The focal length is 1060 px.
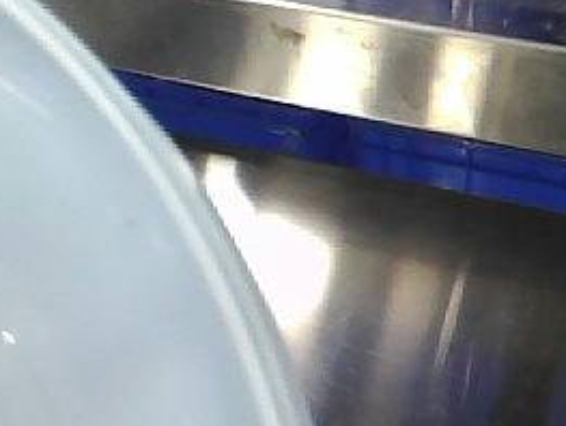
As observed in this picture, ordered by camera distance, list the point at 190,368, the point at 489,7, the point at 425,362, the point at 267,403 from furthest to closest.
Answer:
the point at 489,7 → the point at 425,362 → the point at 190,368 → the point at 267,403

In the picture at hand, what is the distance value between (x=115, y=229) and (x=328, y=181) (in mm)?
490

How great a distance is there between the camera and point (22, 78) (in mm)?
135

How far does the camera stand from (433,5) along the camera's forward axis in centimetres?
57.5

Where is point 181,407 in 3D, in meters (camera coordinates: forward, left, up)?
(0.131, 0.012, -0.024)

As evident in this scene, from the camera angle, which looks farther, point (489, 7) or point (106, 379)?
point (489, 7)

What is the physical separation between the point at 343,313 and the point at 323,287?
0.076 ft

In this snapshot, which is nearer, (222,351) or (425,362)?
(222,351)

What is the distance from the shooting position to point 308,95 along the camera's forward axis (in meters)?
0.599

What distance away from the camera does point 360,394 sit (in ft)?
1.571

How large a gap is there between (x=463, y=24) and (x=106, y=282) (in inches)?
17.37

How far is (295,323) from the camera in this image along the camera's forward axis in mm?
521

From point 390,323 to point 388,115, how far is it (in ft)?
0.411

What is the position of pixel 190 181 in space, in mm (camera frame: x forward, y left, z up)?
(118, 10, 3)

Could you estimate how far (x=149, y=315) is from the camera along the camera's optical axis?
0.133 m

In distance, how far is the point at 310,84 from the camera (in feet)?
1.950

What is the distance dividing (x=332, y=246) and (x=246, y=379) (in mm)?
460

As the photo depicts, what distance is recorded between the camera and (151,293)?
0.132m

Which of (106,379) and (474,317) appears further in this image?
(474,317)

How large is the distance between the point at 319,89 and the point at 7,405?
463 mm

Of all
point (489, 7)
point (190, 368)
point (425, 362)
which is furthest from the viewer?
point (489, 7)

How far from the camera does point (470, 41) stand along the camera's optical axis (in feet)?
1.760

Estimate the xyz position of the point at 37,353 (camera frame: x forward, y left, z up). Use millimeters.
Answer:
(141, 32, -19)
